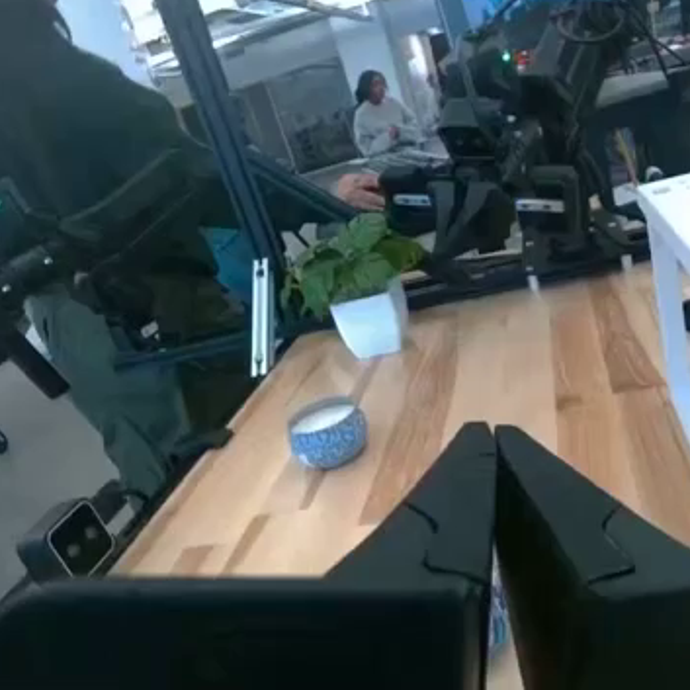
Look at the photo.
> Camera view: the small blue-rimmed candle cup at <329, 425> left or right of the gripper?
left
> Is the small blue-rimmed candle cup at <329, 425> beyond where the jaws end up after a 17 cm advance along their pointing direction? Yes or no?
yes
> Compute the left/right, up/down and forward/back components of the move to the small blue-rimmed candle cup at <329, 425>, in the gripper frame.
8.8 cm to the left / 17.1 cm down / 33.0 cm forward
